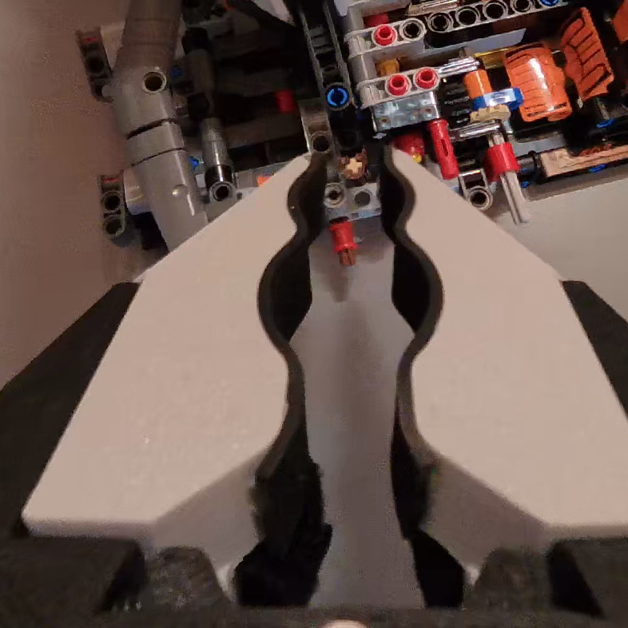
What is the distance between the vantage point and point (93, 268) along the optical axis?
0.210m

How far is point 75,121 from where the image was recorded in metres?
0.218

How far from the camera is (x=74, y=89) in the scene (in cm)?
22.0

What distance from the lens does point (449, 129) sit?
174mm

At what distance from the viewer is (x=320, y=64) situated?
0.165 metres

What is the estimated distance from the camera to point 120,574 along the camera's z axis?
6.5 centimetres
